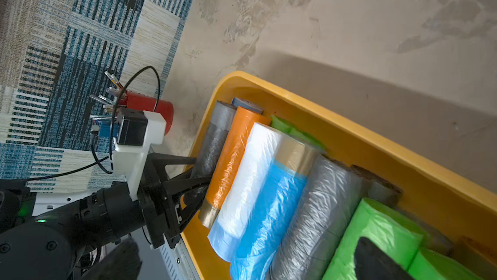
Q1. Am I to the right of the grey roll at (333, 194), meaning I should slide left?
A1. No

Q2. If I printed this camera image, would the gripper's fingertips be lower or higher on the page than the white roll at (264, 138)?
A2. Lower

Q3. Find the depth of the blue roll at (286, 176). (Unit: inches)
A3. 8.4 in

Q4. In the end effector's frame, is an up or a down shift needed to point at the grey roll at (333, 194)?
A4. Down

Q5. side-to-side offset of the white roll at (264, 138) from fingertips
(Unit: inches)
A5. Right by 0.8 in

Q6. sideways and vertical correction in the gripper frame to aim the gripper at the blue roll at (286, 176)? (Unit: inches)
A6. Right by 1.6 in / down by 1.9 in

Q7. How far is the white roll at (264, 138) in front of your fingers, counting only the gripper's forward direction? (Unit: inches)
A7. 6.0 in

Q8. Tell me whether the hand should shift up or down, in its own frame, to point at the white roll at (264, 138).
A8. Down

